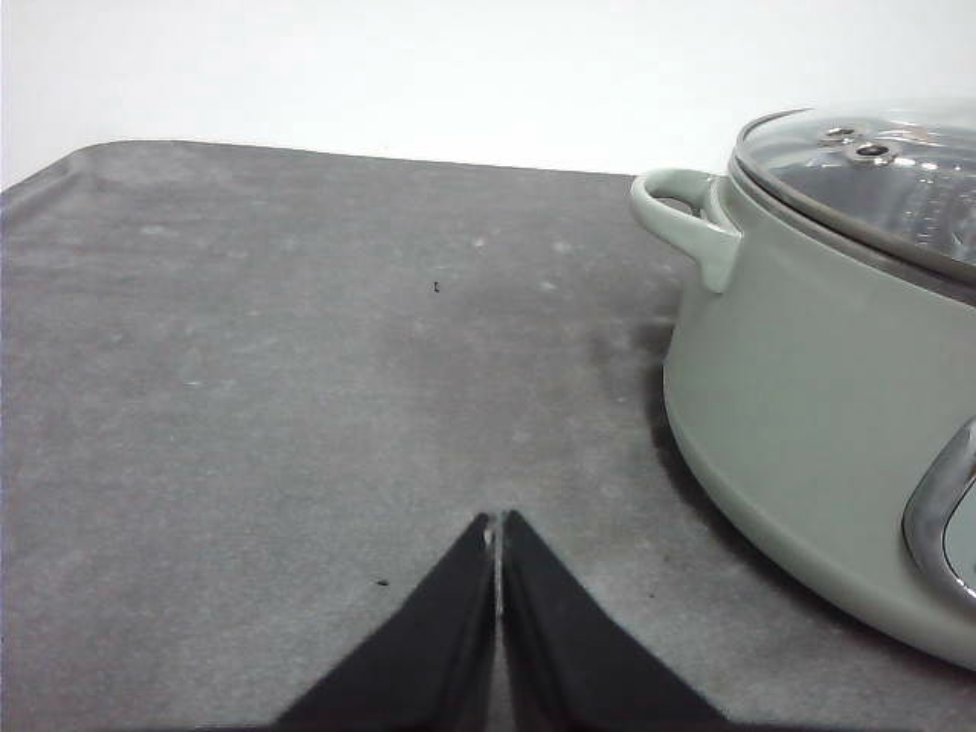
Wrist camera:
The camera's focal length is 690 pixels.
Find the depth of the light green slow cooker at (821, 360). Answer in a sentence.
Looking through the camera, the light green slow cooker at (821, 360) is about 21.9 cm away.

